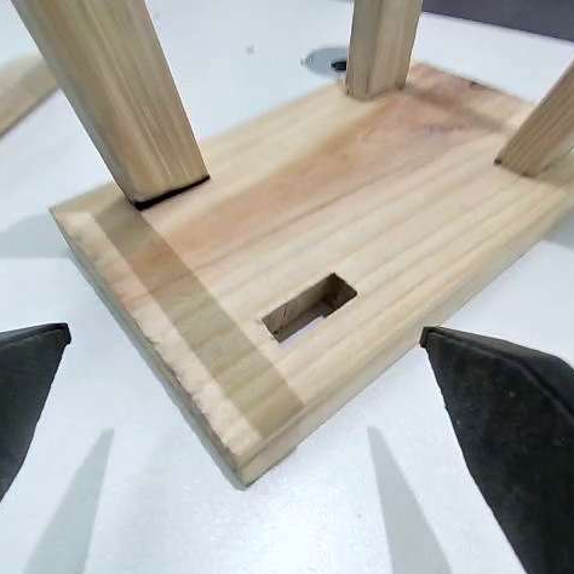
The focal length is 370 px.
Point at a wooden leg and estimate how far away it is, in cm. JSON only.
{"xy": [99, 45], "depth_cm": 12.8}
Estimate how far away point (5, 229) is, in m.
0.21
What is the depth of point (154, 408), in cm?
14.4
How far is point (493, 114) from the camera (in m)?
0.21
